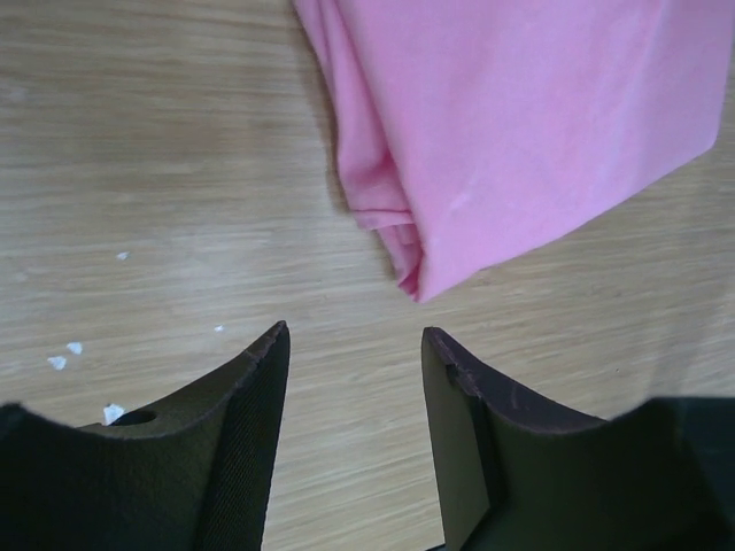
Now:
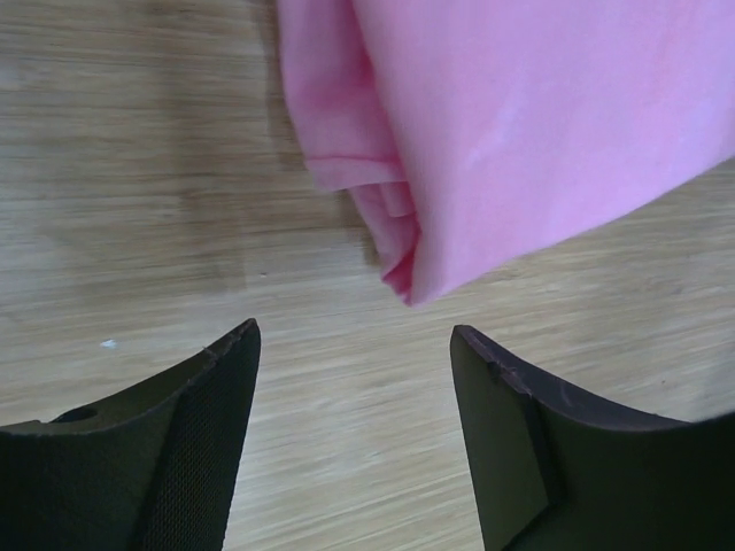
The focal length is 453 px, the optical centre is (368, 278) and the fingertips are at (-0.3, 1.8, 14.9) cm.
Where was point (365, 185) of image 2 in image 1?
[388, 226]
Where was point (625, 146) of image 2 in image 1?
[550, 194]
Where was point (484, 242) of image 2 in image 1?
[461, 258]
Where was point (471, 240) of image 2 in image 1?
[453, 257]
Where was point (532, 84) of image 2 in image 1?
[484, 161]
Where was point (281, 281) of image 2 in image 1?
[329, 286]
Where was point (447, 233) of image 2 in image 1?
[438, 252]
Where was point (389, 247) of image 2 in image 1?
[403, 264]
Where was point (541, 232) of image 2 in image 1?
[499, 251]
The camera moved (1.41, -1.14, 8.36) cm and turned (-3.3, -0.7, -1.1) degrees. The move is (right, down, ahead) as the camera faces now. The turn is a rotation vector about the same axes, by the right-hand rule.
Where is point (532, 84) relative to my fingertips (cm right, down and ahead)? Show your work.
Match in image 1: (484, 161)
Lens distortion: small
Corrected for the turn = (484, 161) rotated by (3.3, 0.7, 1.1) degrees = (494, 135)
Shift in y = 135 - 84 = 51 px
Pixels from centre = 135 - 278 = -143 px
Depth = (focal length * move down - pixels from centre * move ahead) / shift = (453 * (-1.14) - (-143) * 8.36) / 51 = (-516.42 - (-1195.48)) / 51 = 679.06 / 51 = 13.3 cm
Right of the camera = (x - centre x) * depth / focal length = (532 - 368) * 13.3 / 453 = 4.8 cm
Down from the camera = (y - centre y) * depth / focal length = (84 - 278) * 13.3 / 453 = -5.7 cm
From the fingertips = (right, down, depth) - fingertips = (4.8, -5.7, 13.3) - (-0.3, 1.8, 14.9) = (5.1, -7.5, -1.6) cm
Is that point where the fingertips would close? no
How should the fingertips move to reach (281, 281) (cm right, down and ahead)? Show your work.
Match in image 1: (329, 286)
Lens distortion: small
Corrected for the turn = (329, 286) rotated by (3.3, 0.7, 1.1) degrees = (335, 259)
Shift in x = 335 - 281 = 54 px
Pixels from centre = 335 - 368 = -33 px
Depth = (focal length * move right - pixels from centre * move ahead) / shift = (453 * 1.41 - (-33) * 8.36) / 54 = (638.73 - (-275.88)) / 54 = 914.61 / 54 = 16.9 cm
Right of the camera = (x - centre x) * depth / focal length = (281 - 368) * 16.9 / 453 = -3.2 cm
Down from the camera = (y - centre y) * depth / focal length = (281 - 278) * 16.9 / 453 = 0.1 cm
From the fingertips = (right, down, depth) - fingertips = (-3.2, 0.1, 16.9) - (-0.3, 1.8, 14.9) = (-2.9, -1.7, 2.0) cm
Is that point where the fingertips would close? no
